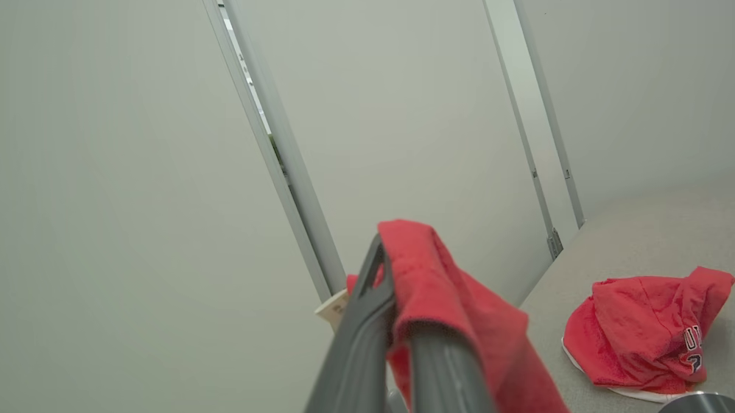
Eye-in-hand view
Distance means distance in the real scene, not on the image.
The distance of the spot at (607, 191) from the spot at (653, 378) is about 94.8 cm.
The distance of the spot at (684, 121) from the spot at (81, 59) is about 140.2 cm.
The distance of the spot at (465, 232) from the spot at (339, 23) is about 66.6 cm.
